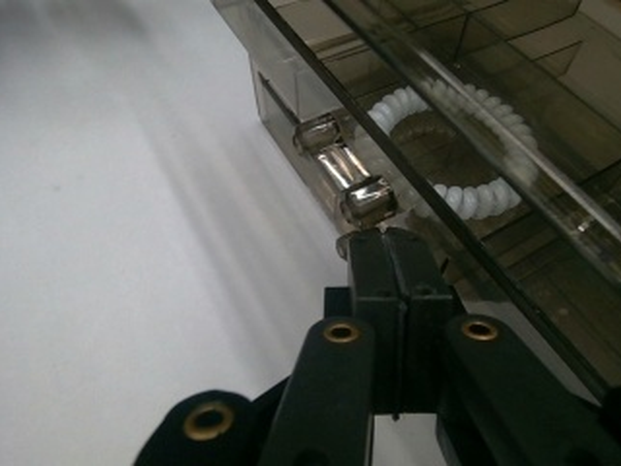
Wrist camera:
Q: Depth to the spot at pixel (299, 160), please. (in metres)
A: The depth is 0.206 meters.
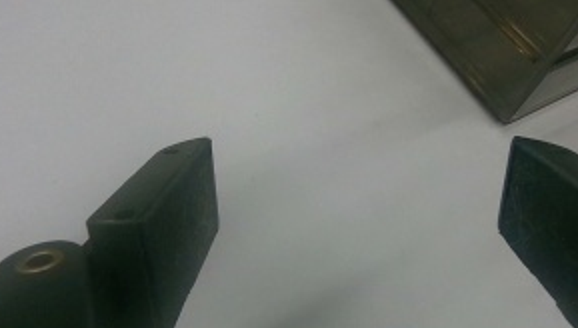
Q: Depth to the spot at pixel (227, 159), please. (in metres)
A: The depth is 0.171 meters.
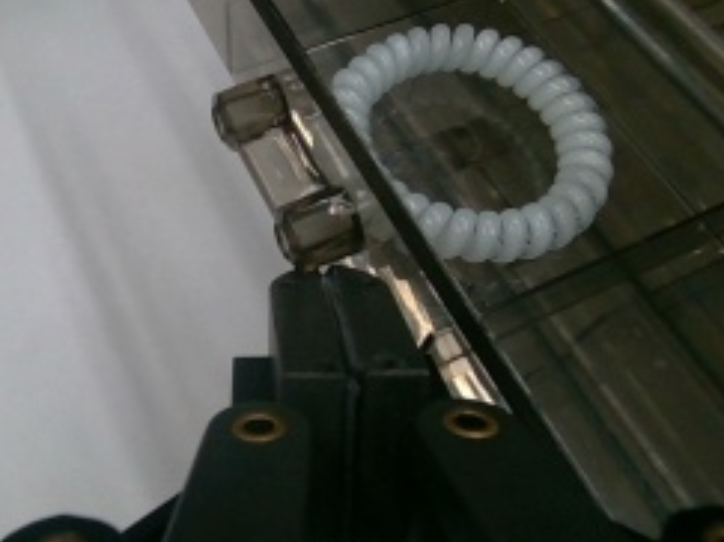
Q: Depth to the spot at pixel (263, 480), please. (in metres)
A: The depth is 0.062 meters.
